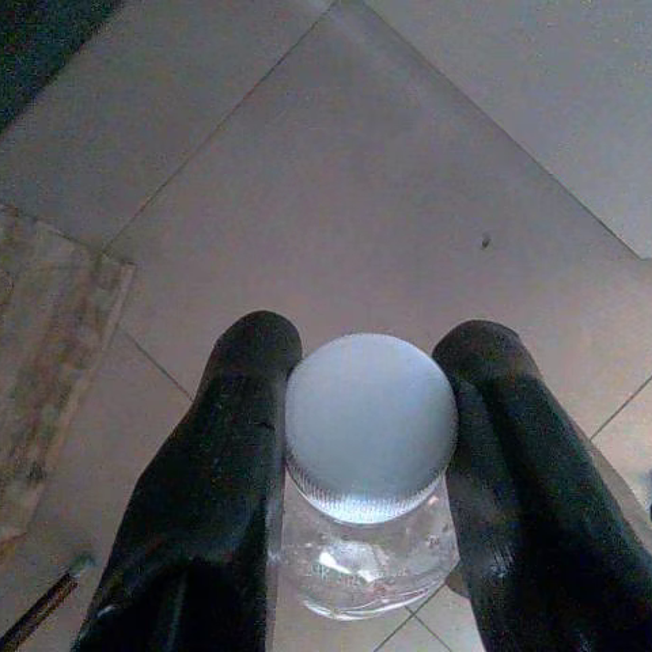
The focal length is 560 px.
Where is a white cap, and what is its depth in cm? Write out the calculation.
Location: (371, 414)
Opposite edges: (370, 334), (370, 522)
Size in the image = 522 - 334 = 188 px
Physical size ≈ 2.9 cm
Distance from the camera = focal length * physical size / size in the image = 560 * 2.9 / 188 = 8.6 cm
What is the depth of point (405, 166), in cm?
68.3
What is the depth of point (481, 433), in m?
0.074
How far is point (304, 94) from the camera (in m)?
0.698
